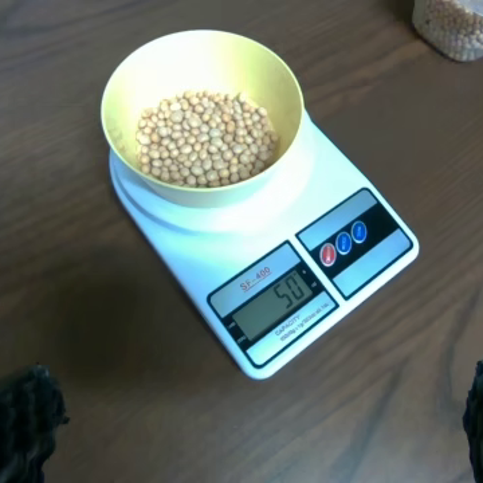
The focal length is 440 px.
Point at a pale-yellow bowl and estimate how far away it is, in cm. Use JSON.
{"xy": [200, 118], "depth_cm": 29.4}
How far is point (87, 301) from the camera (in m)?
0.286
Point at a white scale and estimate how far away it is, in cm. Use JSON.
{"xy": [264, 248], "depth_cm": 28.7}
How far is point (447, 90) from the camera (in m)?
0.393
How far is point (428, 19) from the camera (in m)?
0.392
